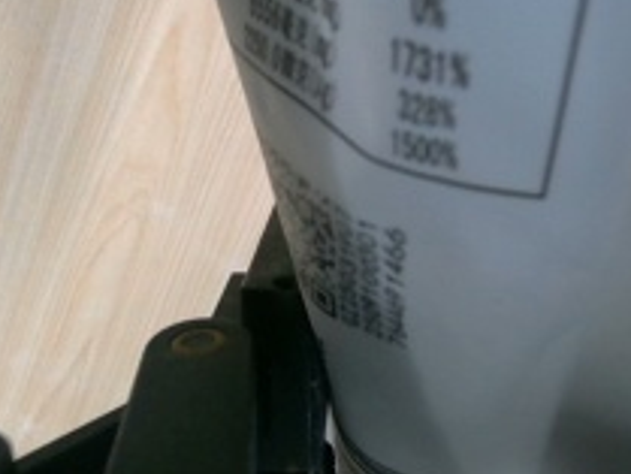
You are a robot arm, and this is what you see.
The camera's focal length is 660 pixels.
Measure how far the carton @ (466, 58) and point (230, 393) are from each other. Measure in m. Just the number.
0.041
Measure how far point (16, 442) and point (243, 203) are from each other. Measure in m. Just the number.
0.154
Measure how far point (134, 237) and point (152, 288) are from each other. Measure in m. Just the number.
0.047
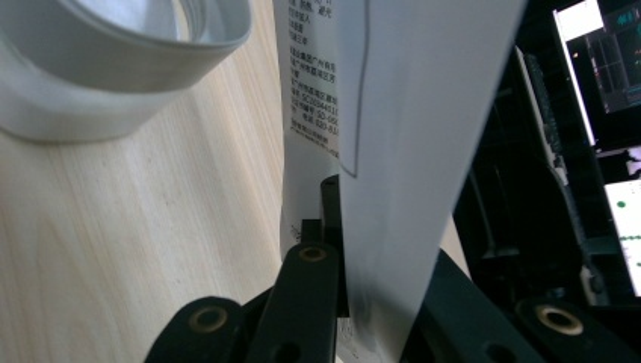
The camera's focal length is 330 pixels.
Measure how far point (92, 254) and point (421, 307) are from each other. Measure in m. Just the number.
0.163
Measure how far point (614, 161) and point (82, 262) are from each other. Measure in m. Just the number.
1.617
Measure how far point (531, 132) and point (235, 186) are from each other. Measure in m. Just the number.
1.234
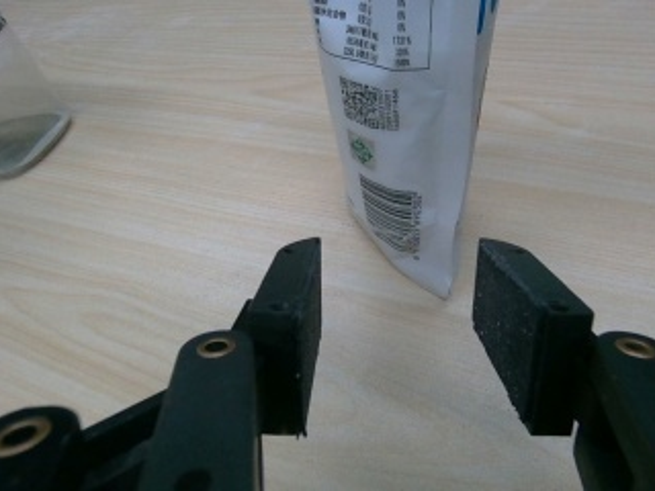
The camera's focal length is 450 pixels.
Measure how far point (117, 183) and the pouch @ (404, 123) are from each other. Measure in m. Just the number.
0.187
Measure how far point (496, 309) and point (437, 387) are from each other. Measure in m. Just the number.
0.074
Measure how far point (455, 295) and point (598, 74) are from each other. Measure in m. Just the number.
0.186
